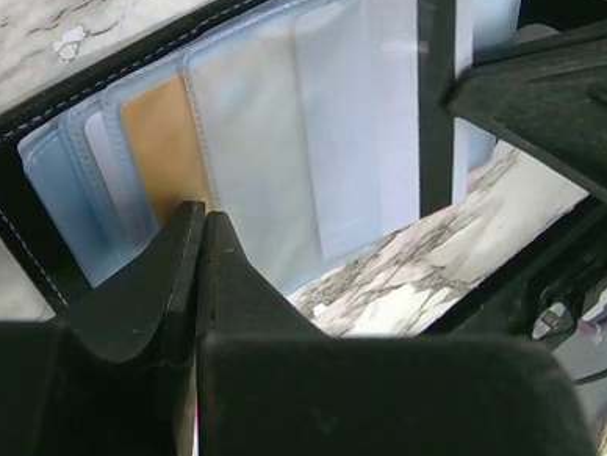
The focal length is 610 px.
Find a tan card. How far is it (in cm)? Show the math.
Location: (161, 143)
Edge pixels: (134, 159), (199, 141)
Apparent size = sqrt((199 - 134)^2 + (159 - 141)^2) = 67 px
True size ≈ 1.6 cm
Depth = focal length * true size / apparent size = 610 * 1.6 / 67 = 14.6 cm
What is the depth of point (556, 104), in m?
0.166
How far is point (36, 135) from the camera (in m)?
0.126
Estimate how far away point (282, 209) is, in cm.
17.1
